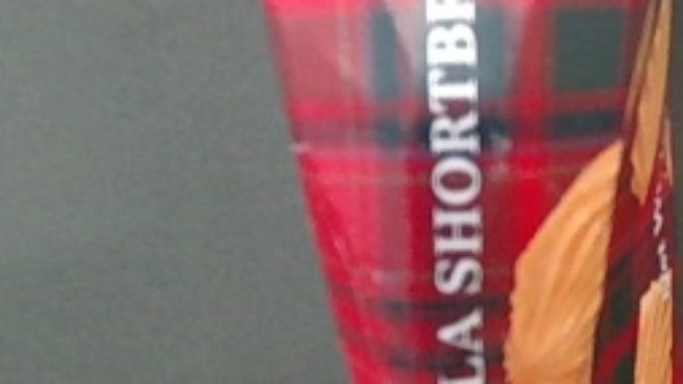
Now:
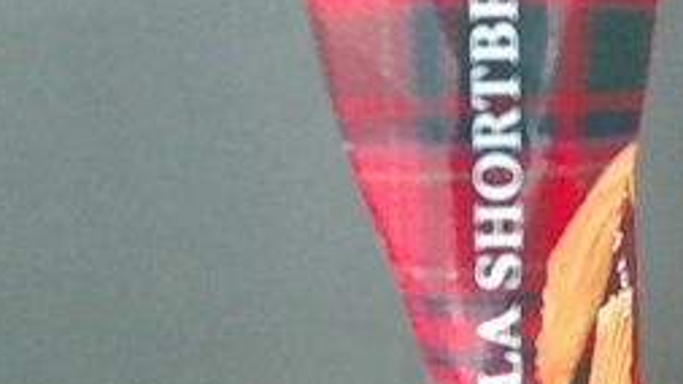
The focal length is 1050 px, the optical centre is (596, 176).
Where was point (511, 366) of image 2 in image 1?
moved
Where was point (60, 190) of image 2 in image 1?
out of view
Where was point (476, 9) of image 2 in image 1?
moved
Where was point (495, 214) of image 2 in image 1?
moved
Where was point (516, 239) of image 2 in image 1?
moved
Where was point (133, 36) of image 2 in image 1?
out of view
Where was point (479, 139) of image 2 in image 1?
moved
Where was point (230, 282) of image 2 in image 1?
out of view
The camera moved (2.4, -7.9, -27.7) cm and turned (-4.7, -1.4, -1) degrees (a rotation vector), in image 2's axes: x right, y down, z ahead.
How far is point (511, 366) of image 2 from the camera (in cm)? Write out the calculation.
Match in image 1: it moved, so can't triangulate
Depth ≈ 10.1 cm
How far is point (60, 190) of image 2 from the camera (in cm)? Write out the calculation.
Match in image 1: out of view, so can't triangulate
Depth ≈ 46.1 cm
